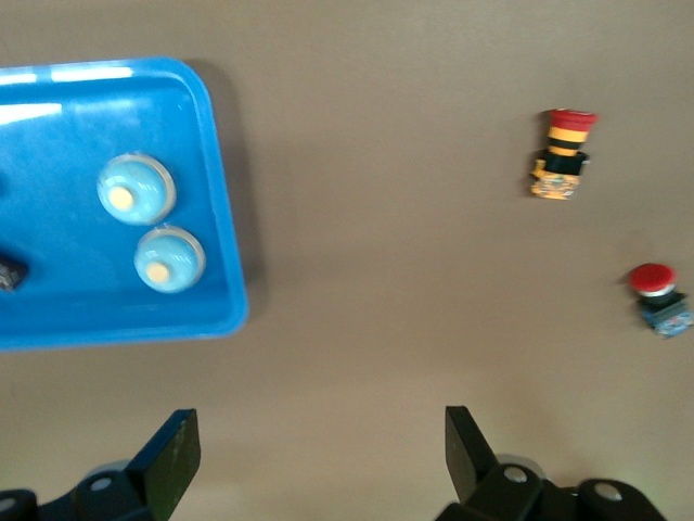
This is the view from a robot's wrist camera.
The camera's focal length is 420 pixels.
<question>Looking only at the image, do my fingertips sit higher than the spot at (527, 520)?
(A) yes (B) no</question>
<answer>(A)</answer>
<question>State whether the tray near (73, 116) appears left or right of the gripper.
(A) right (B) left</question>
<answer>(B)</answer>
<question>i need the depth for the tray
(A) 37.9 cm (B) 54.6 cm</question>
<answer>(A)</answer>
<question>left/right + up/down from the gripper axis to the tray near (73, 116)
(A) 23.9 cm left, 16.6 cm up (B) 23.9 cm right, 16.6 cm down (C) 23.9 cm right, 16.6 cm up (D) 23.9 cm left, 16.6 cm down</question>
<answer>(A)</answer>
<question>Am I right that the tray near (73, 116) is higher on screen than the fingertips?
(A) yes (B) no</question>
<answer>(A)</answer>
